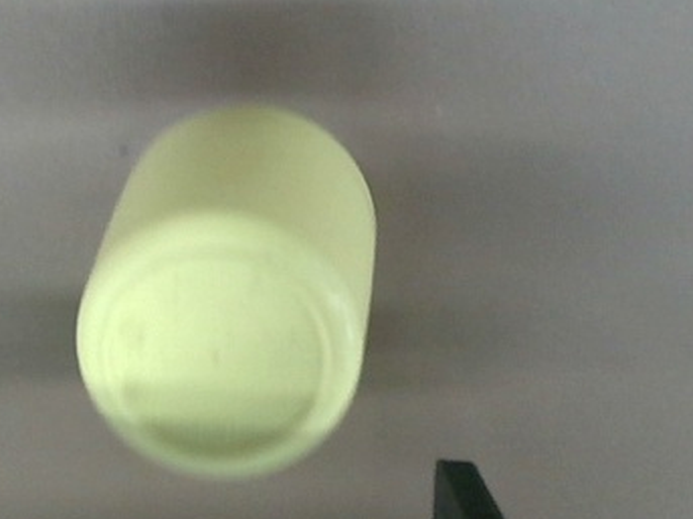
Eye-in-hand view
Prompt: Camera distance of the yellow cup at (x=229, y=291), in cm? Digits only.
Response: 14.7

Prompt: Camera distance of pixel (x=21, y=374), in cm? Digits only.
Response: 24.1

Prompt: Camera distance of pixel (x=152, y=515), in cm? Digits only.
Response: 26.0

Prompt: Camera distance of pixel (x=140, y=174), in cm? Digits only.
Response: 18.5

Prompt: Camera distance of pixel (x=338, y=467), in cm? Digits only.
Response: 25.8

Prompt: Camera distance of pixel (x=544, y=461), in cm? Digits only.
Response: 26.1

